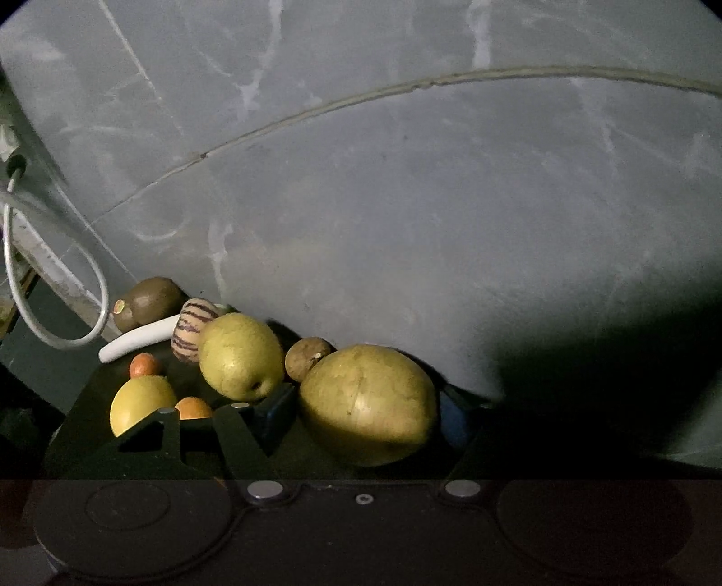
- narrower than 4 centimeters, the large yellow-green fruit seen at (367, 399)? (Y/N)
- N.
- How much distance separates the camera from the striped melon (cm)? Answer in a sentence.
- Its depth is about 23.3 centimeters.
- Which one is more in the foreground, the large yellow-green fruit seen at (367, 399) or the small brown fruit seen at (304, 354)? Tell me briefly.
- Should be the large yellow-green fruit.
